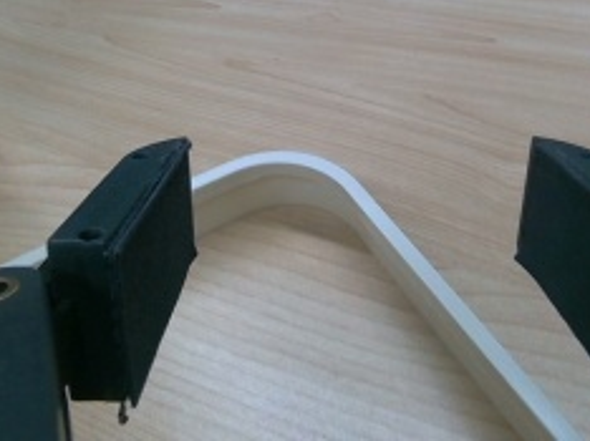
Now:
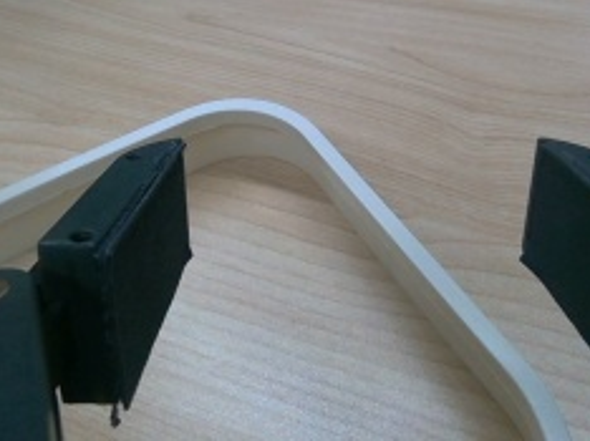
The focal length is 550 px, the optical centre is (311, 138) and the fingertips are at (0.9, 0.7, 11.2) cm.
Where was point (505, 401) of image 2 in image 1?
out of view
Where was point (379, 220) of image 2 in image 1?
[412, 266]
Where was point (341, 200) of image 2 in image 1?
[377, 247]
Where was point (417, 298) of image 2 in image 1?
[456, 351]
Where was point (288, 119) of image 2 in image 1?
[324, 166]
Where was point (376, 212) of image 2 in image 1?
[409, 258]
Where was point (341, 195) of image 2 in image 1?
[376, 241]
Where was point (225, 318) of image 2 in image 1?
[269, 369]
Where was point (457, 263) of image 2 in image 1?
[496, 317]
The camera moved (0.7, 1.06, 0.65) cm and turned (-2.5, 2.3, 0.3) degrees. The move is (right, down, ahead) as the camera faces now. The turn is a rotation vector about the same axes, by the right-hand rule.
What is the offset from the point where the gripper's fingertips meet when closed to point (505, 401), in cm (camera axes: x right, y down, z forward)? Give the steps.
In image 1: out of view, so can't triangulate
Estimated depth ≈ 15.1 cm
Right of the camera = (x − centre x) × depth ÷ focal length = (505 − 311) × 15.1 ÷ 550 = 5.3 cm
Down from the camera = (y − centre y) × depth ÷ focal length = (401 − 138) × 15.1 ÷ 550 = 7.2 cm
Offset = (right, down, depth) − fingertips = (5.3, 7.2, 15.1) − (0.9, 0.7, 11.2) = (4.4, 6.5, 3.9) cm
Is that point where the fingertips would close? no
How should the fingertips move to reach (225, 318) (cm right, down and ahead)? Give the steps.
In image 1: (269, 369)
Lens distortion: small
Without the rotation = (269, 369) rotated by (2.5, -2.3, -0.3) degrees = (249, 342)
Disparity in x = 249 − 225 = 24 px
Pixels from centre = 249 − 311 = -62 px
Depth = (focal length × move right − pixels from centre × move ahead) ÷ disparity = (550 × 0.7 − (-62) × 0.65) ÷ 24 = (385 − (-40.3)) ÷ 24 = 425.3 ÷ 24 = 17.7 cm
Right of the camera = (x − centre x) × depth ÷ focal length = (225 − 311) × 17.7 ÷ 550 = -2.8 cm
Down from the camera = (y − centre y) × depth ÷ focal length = (318 − 138) × 17.7 ÷ 550 = 5.8 cm
Offset = (right, down, depth) − fingertips = (-2.8, 5.8, 17.7) − (0.9, 0.7, 11.2) = (-3.7, 5.1, 6.5) cm
Is that point where the fingertips would close? no
